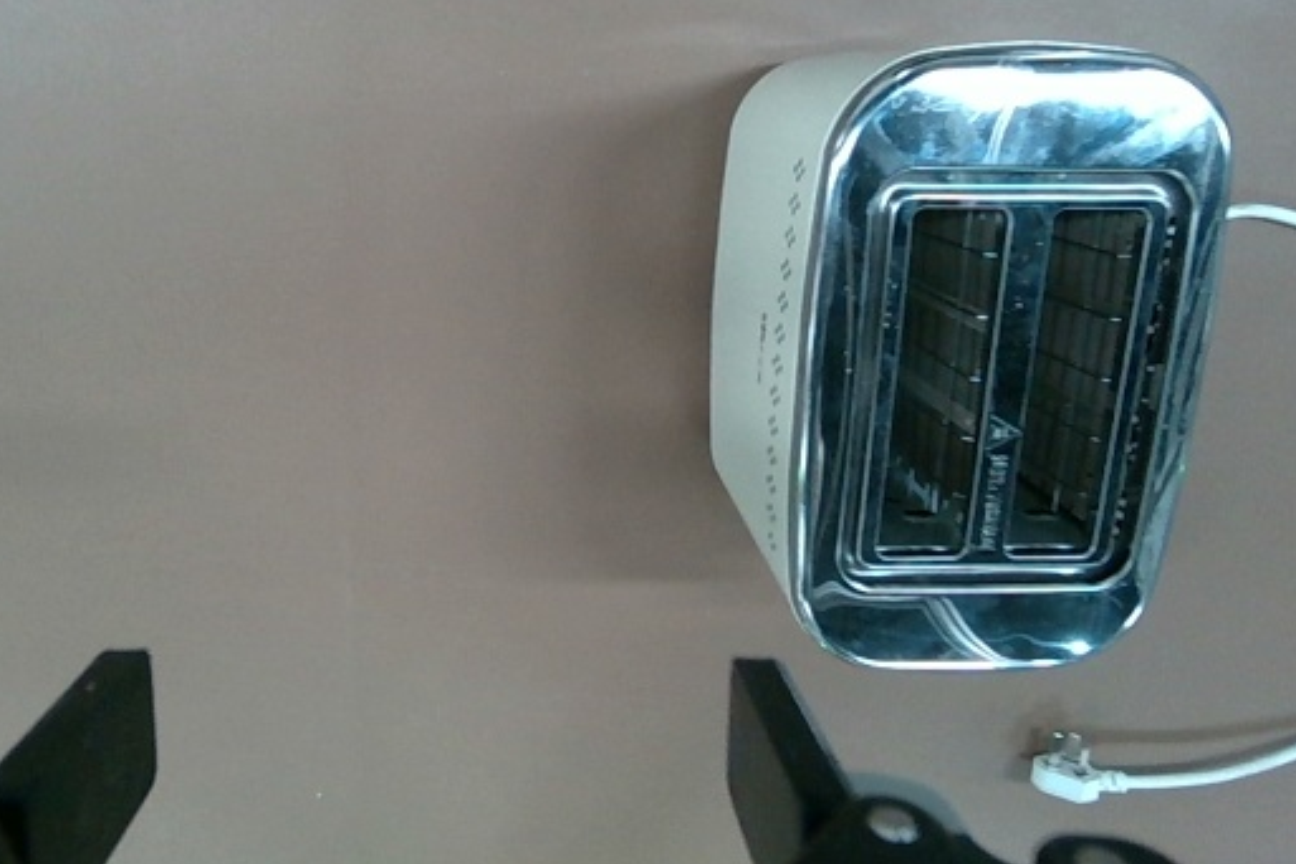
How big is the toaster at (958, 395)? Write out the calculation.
Real size ~ 24.1 cm
Endpoints: (938, 664), (985, 47)
Apparent size = sqrt((985 - 938)**2 + (664 - 47)**2) = 619 px
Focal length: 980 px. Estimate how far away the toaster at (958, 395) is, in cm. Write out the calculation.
Distance = focal length * real size / apparent size = 980 * 24.1 / 619 = 38.2 cm
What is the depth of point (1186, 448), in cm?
37.6
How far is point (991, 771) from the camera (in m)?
0.62
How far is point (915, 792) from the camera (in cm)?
61.4
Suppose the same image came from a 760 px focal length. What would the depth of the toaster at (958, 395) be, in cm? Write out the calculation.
Distance = focal length * real size / apparent size = 760 * 24.1 / 619 = 29.6 cm
